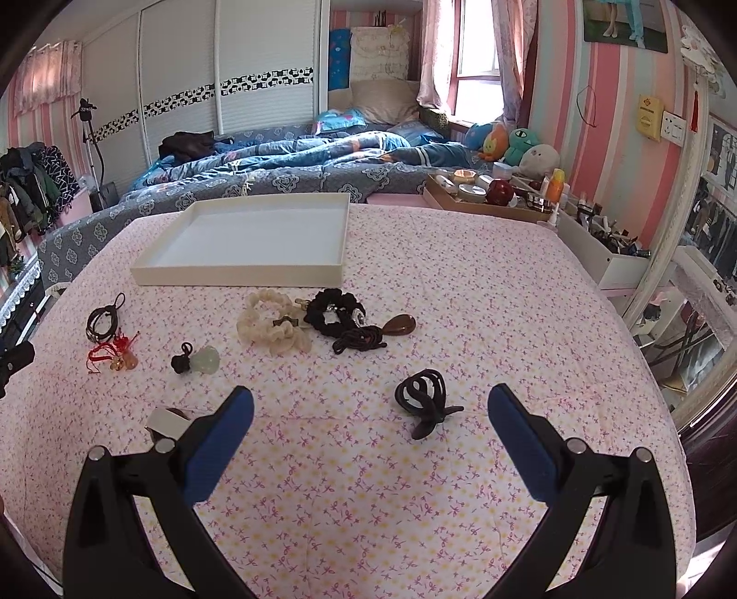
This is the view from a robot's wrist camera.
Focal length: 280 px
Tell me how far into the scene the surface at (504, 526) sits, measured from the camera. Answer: 14.5 cm.
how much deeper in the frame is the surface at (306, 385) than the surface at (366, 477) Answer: 6.0 cm.
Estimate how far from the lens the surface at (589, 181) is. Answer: 72.9 cm.
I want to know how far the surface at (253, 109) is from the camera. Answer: 204.6 cm.
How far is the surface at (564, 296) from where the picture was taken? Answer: 36.2 cm.
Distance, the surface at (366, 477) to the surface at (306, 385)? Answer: 9.9 cm.
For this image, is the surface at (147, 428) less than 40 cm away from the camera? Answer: Yes.
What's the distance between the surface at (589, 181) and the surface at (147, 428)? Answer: 125.9 cm.
